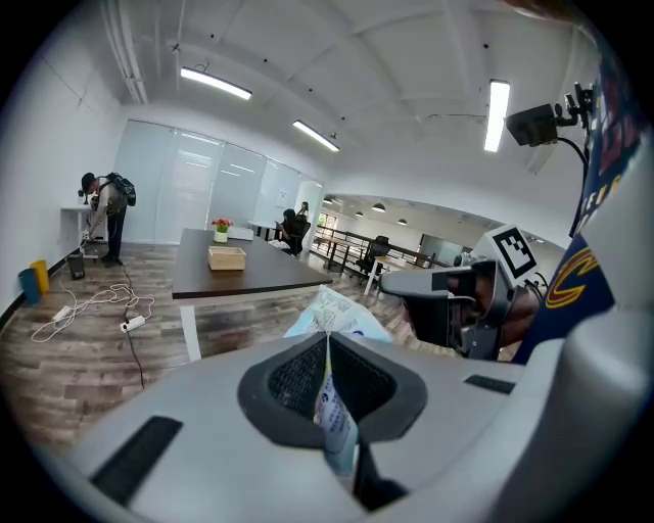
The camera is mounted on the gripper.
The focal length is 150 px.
<question>How far into the scene is the surface at column 429, row 129, counting from the camera? Report lengths in meters. Digits only.</question>
<answer>2.30</answer>
<question>Depth of the surface at column 381, row 300 from the viewer? Report lengths in meters. Digits only.</question>
<answer>2.67</answer>
<question>Taking depth into account, what's the distance between the surface at column 429, row 129 and the surface at column 311, row 173? Report lengths in meters. Digits only.</question>
<answer>3.25</answer>
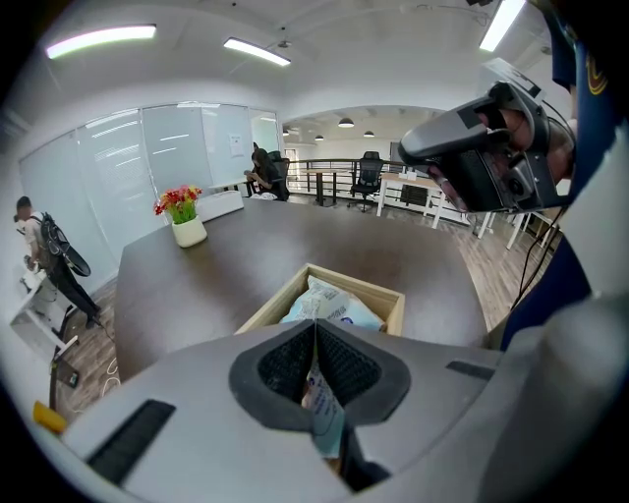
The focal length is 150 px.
<question>How far into the scene is the packet near column 335, row 304, counting from the camera? Report lengths in meters. Digits only.</question>
<answer>0.13</answer>
<question>Depth of the surface at column 446, row 289 from the viewer? Report lengths in meters. Digits only.</question>
<answer>0.22</answer>
<question>Taking depth into account, what's the distance between the surface at column 391, row 240 and the packet near column 335, row 304? Report lengths in meters. Digits only.</question>
<answer>0.33</answer>
